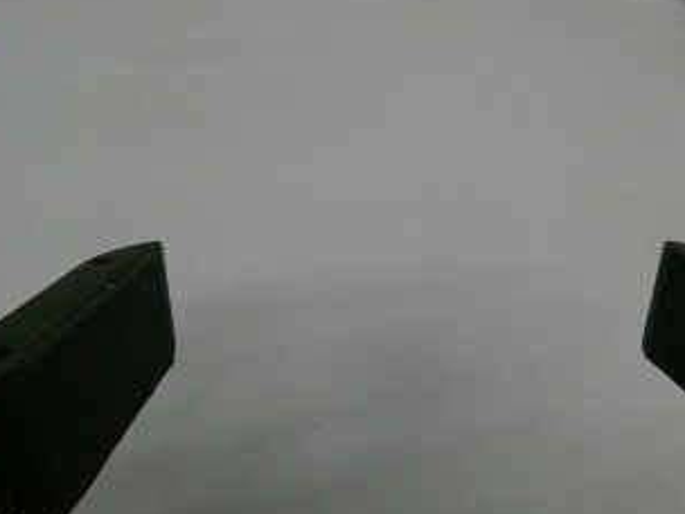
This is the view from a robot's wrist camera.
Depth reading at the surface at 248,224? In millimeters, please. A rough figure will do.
157 mm, roughly.

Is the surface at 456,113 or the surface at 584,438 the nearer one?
The surface at 584,438 is nearer the lens.

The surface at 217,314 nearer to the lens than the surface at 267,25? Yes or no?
yes

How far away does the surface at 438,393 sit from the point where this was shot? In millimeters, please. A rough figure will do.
Depth: 132 mm.

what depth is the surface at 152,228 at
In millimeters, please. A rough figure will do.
I'd estimate 152 mm.

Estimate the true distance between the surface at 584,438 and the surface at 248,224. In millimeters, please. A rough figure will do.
It's about 116 mm.

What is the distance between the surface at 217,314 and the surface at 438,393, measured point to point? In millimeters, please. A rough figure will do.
Roughly 65 mm in a straight line.

